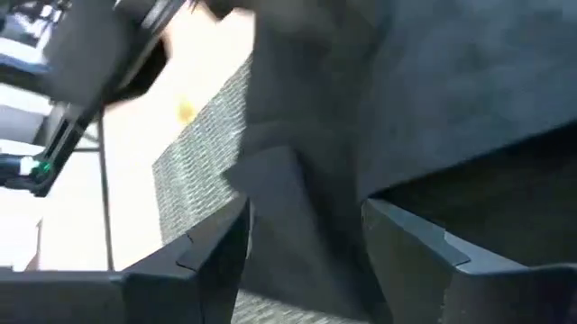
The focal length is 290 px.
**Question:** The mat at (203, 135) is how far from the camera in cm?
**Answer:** ~26.8 centimetres

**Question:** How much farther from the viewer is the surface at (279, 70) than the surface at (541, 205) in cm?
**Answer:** ~9.9 centimetres

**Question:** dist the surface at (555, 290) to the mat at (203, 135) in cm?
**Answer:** ~25.8 centimetres

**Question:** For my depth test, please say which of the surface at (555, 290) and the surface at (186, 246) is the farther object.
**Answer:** The surface at (186, 246)

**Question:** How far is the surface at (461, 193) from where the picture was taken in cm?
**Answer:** ~12.8 centimetres

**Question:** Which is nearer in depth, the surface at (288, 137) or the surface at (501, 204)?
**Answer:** The surface at (501, 204)

